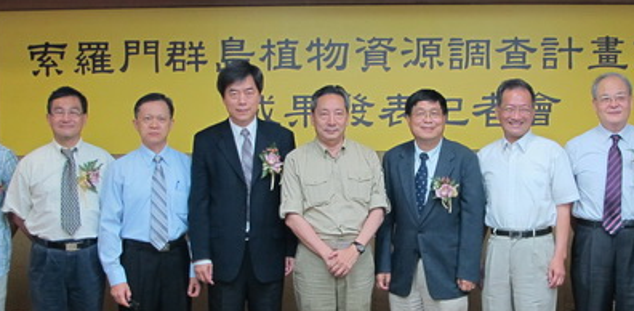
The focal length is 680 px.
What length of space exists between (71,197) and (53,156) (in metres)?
0.22

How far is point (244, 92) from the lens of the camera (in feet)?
9.90

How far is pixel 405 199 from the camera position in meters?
3.06

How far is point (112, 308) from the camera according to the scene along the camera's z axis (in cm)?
409

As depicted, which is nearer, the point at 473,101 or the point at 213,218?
the point at 213,218

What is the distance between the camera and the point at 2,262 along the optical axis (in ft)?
10.7

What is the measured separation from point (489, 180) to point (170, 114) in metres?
1.51

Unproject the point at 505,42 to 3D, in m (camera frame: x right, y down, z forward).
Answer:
(1.11, -0.67, 4.01)

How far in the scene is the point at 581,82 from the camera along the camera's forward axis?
13.2 feet

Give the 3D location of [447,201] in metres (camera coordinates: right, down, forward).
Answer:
(0.58, 0.20, 3.02)

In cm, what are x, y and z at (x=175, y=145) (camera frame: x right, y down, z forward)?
(-85, -6, 402)

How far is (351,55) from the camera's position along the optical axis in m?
4.01

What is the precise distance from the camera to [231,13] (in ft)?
13.1

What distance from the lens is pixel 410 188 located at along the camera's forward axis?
3.06 meters

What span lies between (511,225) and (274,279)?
109 centimetres

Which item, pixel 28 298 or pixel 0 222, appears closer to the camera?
pixel 0 222

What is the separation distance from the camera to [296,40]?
4.00 m

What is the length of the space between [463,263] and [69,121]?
1932 mm

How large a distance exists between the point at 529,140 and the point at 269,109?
157 centimetres

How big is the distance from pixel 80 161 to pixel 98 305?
69 centimetres

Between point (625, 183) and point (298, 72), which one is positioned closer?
point (625, 183)
